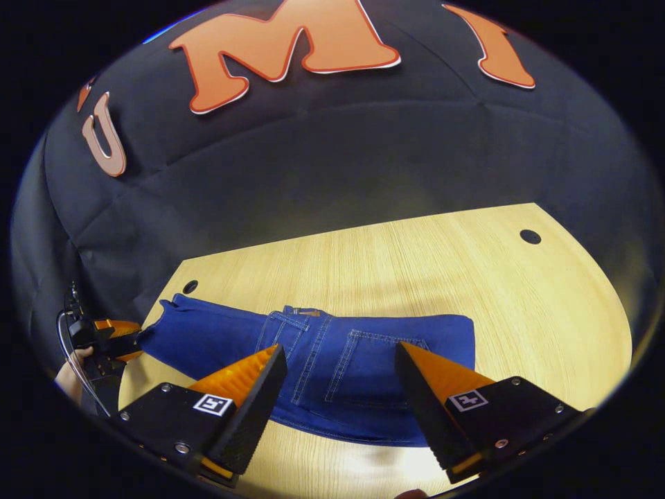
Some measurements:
From the viewpoint of this photo, the wooden table located at x=443, y=263 is 0.36m away.
Between point x=202, y=217 and point x=385, y=93, the greater distance from the camera belongs to point x=202, y=217.
From point x=377, y=193 to the wooden table located at x=443, y=263 it is 0.20m.
The range from the camera to point x=501, y=309 is 0.25m.
As the crow flies, point x=346, y=245 to point x=209, y=157 is 0.34m.
The depth of point x=346, y=245 is 0.46m.
